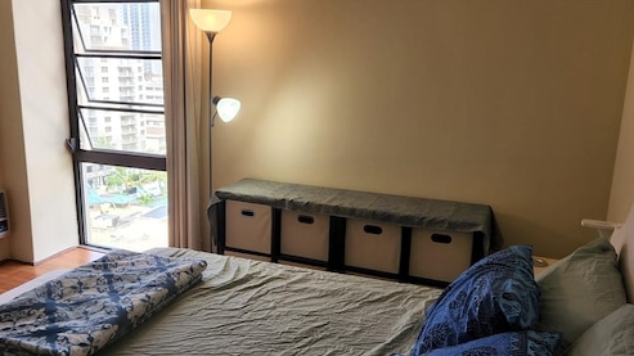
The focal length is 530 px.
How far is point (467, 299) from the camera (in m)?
1.44
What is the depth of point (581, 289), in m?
1.56
